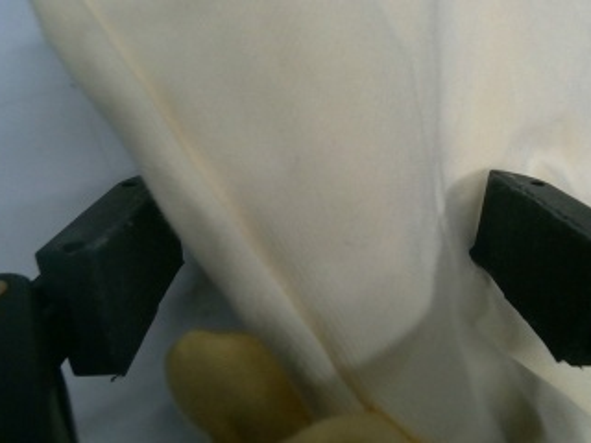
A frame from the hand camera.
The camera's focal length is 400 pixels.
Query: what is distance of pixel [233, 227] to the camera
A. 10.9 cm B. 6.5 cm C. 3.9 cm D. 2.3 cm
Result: B.
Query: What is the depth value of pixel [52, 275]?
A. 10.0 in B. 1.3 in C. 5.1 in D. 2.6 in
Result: D.
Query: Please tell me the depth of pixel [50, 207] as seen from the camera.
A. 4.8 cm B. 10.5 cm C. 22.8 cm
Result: B.
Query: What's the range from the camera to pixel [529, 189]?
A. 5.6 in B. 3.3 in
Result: B.
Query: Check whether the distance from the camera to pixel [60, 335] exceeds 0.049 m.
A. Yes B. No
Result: A.
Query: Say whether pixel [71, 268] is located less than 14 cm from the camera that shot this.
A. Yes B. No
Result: A.
